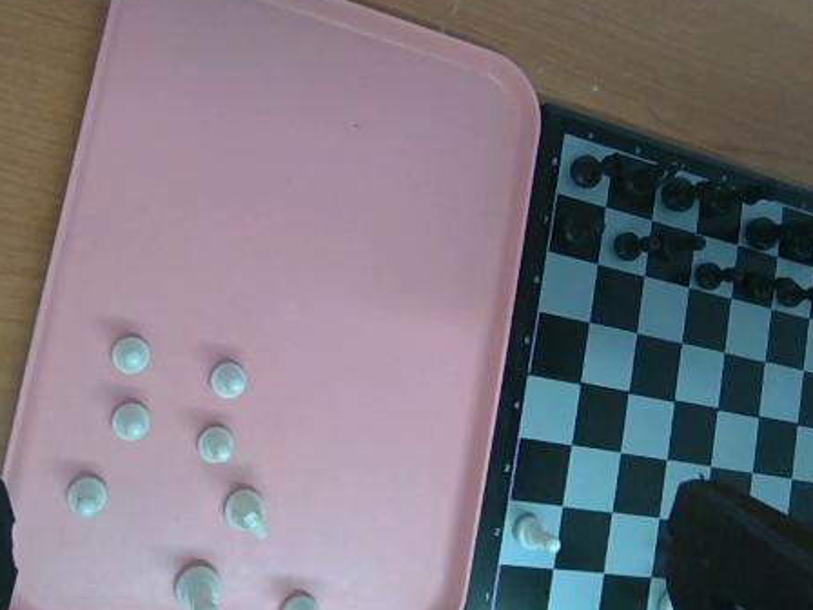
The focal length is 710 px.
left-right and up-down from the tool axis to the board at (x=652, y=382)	170 millimetres right, 146 millimetres down
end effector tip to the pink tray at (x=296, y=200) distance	252 millimetres
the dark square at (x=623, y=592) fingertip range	343 millimetres
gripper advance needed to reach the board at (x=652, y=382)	252 millimetres
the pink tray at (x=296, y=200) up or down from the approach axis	down
